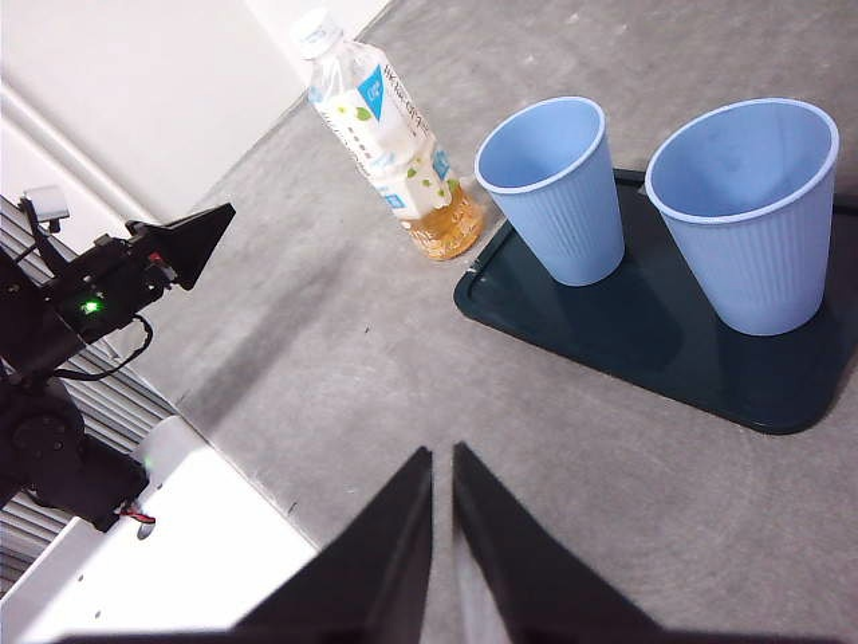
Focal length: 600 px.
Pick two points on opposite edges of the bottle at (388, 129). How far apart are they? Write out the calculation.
Real size ≈ 5.8 cm
Opposite edges: (353, 155), (417, 109)
Apparent size = √((417 - 353)² + (155 - 109)²) = 79 px
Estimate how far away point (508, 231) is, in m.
0.494
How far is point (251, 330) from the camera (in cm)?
60.4
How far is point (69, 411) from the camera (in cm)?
45.9
